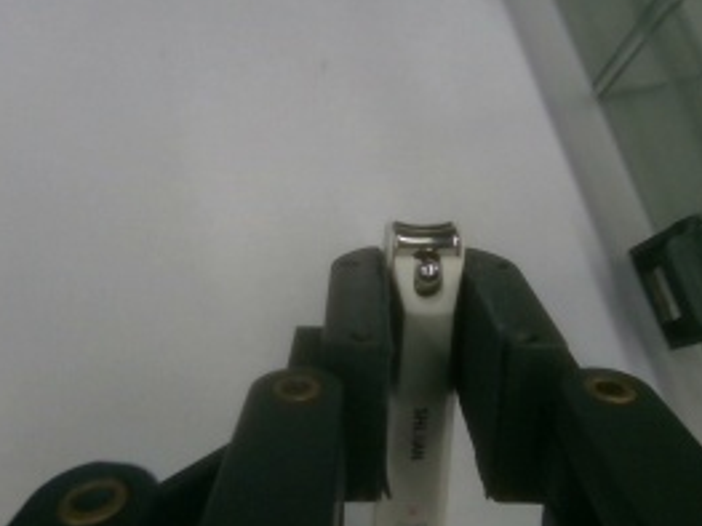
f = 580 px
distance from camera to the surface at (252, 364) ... 138 millimetres
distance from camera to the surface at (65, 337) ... 137 millimetres
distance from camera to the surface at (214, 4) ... 164 millimetres
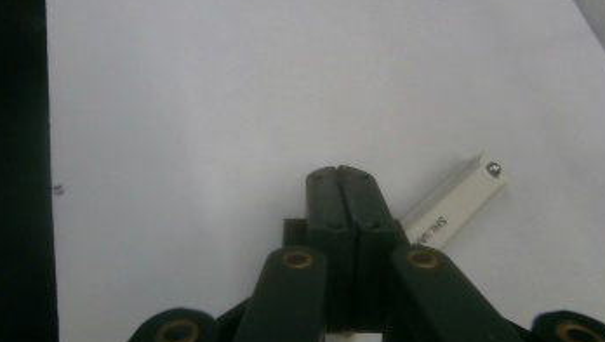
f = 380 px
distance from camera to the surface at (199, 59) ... 129 millimetres
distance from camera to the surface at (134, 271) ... 105 millimetres
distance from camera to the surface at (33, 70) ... 122 millimetres
